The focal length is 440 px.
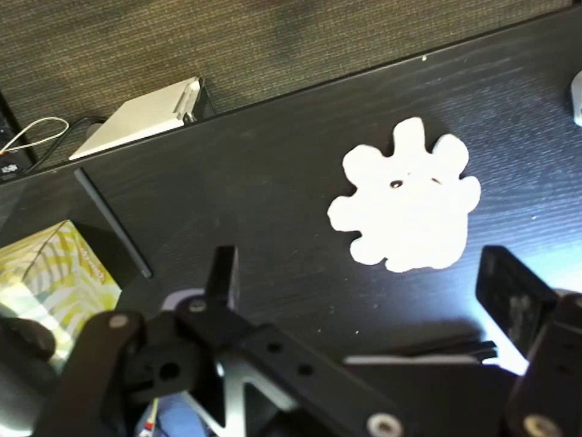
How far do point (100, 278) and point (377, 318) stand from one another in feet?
1.196

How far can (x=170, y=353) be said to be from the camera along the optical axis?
0.111 meters

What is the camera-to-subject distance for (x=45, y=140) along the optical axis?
45.80 inches

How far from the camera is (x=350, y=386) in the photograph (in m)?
0.078

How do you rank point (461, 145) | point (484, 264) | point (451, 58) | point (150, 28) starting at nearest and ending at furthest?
point (484, 264), point (451, 58), point (461, 145), point (150, 28)

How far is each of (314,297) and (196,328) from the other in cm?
49.3

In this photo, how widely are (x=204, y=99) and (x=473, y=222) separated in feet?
2.426

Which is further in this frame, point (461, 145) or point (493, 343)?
point (493, 343)

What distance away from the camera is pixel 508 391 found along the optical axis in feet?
0.292

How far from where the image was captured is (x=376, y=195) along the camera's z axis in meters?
0.477

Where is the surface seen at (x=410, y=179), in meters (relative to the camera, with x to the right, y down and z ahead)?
(0.122, -0.040, 0.461)

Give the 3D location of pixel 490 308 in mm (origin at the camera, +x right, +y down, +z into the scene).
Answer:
(68, 31, 155)

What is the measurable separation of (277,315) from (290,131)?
0.252 metres

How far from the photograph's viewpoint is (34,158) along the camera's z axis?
118.2 cm

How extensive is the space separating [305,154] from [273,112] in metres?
0.060

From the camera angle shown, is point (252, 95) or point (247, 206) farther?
point (252, 95)

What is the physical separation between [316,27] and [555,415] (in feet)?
3.828

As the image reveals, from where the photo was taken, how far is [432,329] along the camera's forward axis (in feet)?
2.099

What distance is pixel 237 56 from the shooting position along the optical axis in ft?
3.704

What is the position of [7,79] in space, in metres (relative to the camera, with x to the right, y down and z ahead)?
(-0.710, -0.347, 1.093)

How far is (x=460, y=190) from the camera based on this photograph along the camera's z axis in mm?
507

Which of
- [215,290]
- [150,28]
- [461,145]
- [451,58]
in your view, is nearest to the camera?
[215,290]

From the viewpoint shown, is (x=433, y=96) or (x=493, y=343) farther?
(x=493, y=343)
